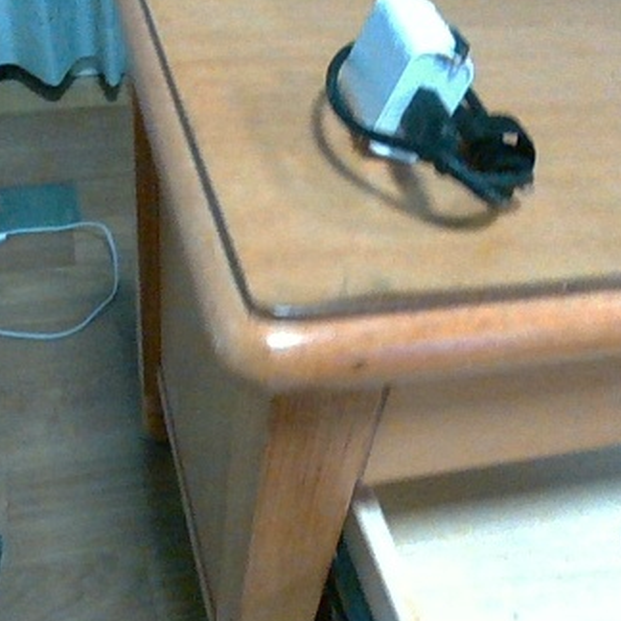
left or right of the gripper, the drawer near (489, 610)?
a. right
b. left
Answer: a
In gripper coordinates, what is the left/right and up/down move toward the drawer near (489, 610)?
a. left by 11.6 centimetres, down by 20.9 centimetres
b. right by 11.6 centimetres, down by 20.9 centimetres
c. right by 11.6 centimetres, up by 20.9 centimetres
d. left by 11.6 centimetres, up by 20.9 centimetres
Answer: b
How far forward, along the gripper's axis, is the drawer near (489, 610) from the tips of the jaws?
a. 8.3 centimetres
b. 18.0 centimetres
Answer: b
